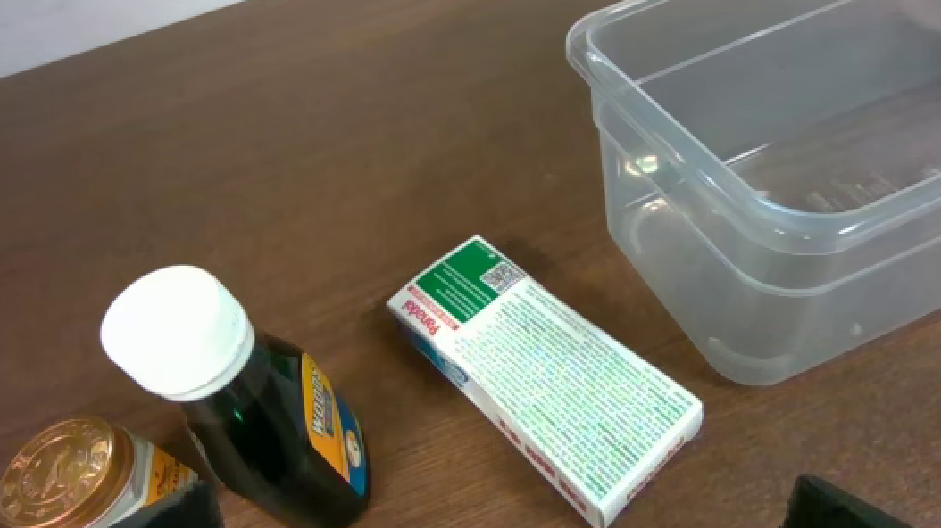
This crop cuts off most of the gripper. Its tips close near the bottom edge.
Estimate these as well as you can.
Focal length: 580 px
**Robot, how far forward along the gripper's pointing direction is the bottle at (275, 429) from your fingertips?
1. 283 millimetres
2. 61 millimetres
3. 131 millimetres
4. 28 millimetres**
2

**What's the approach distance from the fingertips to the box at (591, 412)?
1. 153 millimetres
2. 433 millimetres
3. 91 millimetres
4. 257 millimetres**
3

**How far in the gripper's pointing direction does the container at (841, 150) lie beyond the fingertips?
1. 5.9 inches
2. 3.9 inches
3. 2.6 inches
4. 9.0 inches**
4

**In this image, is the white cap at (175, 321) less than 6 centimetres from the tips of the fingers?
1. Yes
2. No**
2

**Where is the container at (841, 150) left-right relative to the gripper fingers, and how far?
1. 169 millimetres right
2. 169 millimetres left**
1

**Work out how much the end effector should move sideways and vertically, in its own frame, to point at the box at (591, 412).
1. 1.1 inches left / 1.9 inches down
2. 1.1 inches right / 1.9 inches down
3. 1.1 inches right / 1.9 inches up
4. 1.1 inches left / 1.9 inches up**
2

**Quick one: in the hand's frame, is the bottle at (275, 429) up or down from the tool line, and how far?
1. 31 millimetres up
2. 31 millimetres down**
2

